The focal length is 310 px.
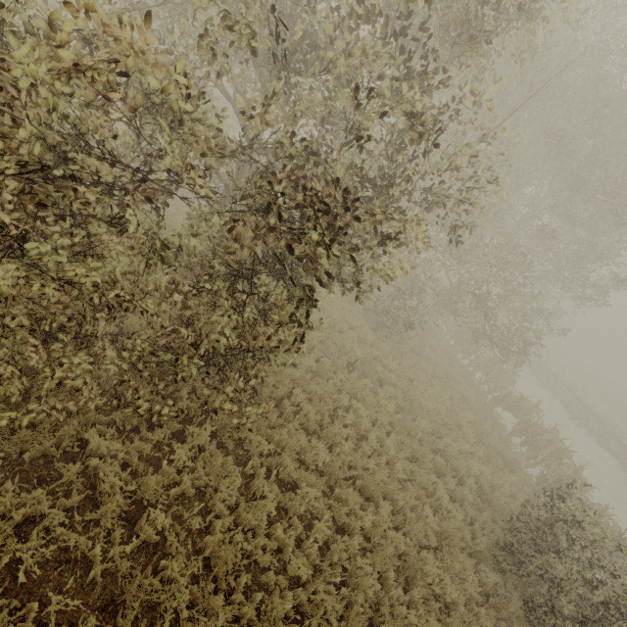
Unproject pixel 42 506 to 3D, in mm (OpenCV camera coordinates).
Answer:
(-3551, 2523, 4109)

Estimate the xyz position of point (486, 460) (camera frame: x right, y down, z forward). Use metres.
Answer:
(6.77, 5.78, 12.28)

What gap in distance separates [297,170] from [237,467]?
5542 millimetres

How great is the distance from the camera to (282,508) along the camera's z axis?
6402 mm

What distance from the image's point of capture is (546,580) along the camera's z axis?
26.2 ft

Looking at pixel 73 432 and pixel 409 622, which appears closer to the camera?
pixel 73 432

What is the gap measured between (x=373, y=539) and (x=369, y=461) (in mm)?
1957

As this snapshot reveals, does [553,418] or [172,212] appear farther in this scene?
[553,418]

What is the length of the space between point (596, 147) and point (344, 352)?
13.4 metres

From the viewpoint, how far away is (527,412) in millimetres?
18391

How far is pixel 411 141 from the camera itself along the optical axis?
3975 millimetres

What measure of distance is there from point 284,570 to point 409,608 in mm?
3041

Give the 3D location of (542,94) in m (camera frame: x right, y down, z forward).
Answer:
(9.81, -9.39, 13.45)

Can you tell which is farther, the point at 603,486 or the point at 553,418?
the point at 553,418

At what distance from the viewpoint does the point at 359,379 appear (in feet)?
33.6

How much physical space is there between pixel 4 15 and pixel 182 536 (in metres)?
6.33

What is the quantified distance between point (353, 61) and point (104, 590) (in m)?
7.49

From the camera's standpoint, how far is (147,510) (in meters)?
4.88

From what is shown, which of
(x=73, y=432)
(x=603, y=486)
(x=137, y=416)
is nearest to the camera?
(x=73, y=432)

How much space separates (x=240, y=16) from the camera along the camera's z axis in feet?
10.4

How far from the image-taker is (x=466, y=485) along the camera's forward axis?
9656 millimetres

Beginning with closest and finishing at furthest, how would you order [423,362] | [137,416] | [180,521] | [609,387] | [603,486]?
1. [180,521]
2. [137,416]
3. [423,362]
4. [603,486]
5. [609,387]

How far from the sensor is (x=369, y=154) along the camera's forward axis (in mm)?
6152
